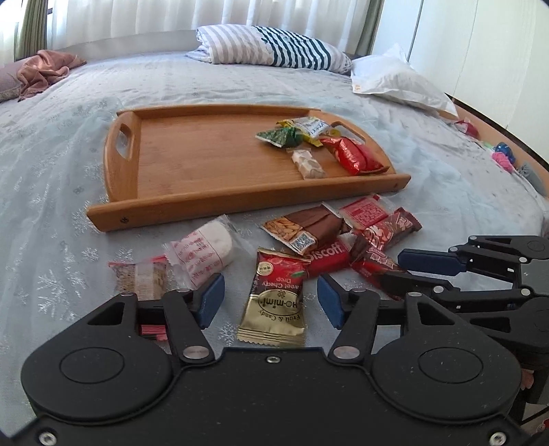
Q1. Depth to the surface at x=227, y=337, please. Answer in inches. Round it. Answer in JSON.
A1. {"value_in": 6}

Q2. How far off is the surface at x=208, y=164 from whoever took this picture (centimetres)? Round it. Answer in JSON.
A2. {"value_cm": 28}

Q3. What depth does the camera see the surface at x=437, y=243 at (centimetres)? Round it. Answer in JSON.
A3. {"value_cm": 25}

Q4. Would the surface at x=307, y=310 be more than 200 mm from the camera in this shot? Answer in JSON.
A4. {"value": false}

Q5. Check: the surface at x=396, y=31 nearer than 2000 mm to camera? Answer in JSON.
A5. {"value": true}

